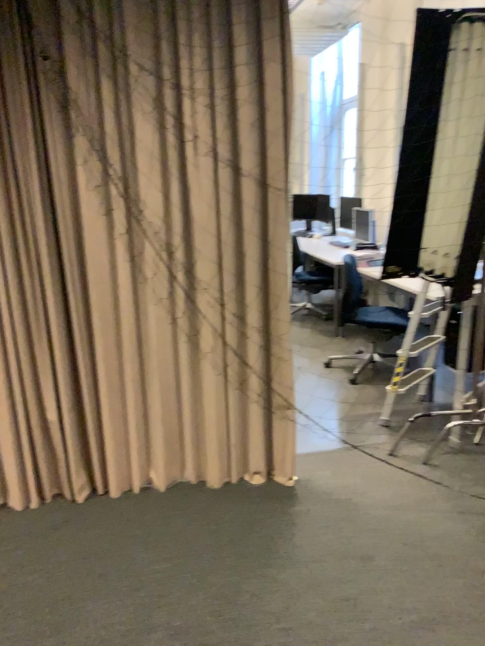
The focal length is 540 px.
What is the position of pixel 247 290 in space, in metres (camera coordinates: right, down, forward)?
(0.03, -0.12, 2.59)

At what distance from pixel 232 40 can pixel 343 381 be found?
2520mm

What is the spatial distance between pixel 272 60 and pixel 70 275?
4.30 feet

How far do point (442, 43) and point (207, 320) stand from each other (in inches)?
66.3

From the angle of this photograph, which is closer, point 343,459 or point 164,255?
point 164,255

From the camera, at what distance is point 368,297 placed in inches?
171

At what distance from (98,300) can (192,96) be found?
1.00m

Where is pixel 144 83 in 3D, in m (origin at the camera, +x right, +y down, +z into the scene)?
(-0.41, -0.99, 2.28)

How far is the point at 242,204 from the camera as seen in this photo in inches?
98.2

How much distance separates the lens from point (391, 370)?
4059 mm

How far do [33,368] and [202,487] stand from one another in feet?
3.36

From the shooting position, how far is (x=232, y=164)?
2.44m

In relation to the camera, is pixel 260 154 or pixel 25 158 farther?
pixel 260 154

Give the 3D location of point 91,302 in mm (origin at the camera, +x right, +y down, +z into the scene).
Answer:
(-695, -60, 2482)

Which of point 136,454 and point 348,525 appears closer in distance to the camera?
point 348,525

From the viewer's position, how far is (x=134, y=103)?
7.59 ft

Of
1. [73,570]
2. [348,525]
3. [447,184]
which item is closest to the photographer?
[73,570]

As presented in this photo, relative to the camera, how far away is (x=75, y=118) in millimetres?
2277

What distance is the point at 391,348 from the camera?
4.24 metres

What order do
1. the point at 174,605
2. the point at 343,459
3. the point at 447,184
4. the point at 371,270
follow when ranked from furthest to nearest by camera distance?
the point at 371,270 > the point at 343,459 > the point at 447,184 > the point at 174,605

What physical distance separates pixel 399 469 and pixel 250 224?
149cm

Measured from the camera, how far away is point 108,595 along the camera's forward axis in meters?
2.04

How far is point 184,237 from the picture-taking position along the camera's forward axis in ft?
7.95
